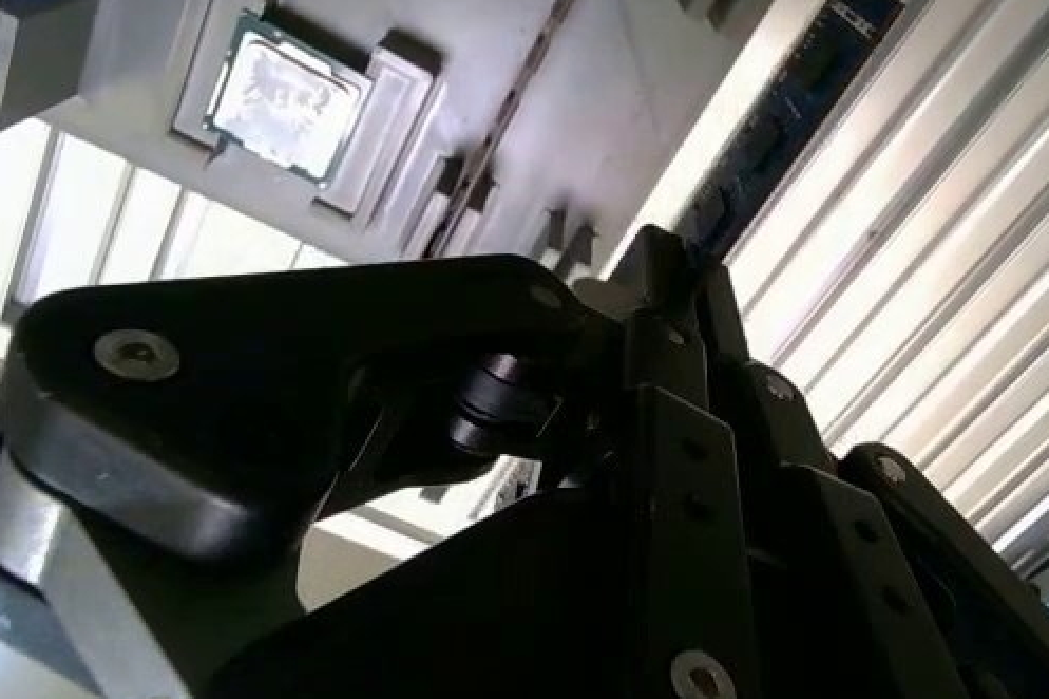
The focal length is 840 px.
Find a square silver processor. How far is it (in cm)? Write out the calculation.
Pixel: (285, 106)
Endpoints: (223, 71), (352, 129)
Size in the image = sqrt((352 - 223)^2 + (129 - 71)^2) = 141 px
Physical size: about 3.7 cm
Distance = focal length * physical size / size in the image = 840 * 3.7 / 141 = 22.0 cm
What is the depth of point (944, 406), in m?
0.315
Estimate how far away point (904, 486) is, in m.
0.115
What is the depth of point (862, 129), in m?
0.259
